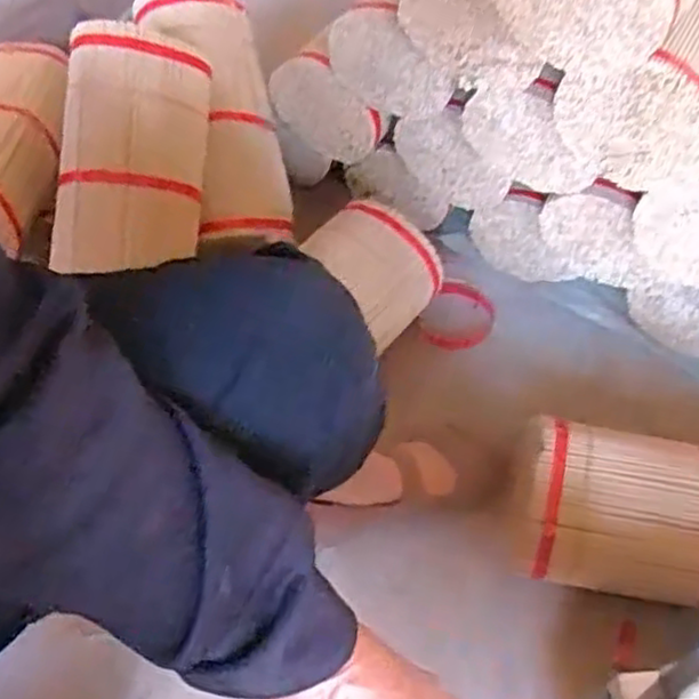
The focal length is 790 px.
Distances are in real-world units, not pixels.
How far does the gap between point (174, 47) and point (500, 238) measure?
43.8 centimetres

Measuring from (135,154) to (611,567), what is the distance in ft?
1.918

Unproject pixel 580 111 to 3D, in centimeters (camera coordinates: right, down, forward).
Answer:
(20.6, -21.2, 68.5)

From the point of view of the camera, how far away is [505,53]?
2.195 feet

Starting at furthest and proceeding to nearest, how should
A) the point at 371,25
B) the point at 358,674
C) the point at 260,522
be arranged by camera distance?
1. the point at 371,25
2. the point at 358,674
3. the point at 260,522

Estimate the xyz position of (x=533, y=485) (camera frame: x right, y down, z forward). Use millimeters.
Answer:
(163, 120, 699)

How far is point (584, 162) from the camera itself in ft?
2.380

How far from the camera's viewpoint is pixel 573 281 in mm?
947

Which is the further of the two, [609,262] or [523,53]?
[609,262]

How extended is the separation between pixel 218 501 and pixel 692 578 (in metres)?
0.491

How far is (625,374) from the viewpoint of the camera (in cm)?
94.9

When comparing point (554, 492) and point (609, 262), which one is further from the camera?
point (609, 262)

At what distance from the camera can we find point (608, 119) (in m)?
0.671

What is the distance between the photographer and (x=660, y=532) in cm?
66.5

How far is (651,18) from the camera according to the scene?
551 mm

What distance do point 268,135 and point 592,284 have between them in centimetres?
42.1

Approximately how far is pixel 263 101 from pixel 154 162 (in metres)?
0.229

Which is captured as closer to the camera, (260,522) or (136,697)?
(260,522)

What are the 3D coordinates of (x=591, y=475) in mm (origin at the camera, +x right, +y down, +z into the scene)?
(213, 111, 696)

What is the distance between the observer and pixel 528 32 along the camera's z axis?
2.055 feet

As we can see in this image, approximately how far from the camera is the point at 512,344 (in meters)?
1.008

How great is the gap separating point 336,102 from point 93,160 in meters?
0.300

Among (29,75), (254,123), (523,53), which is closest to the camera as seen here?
(523,53)
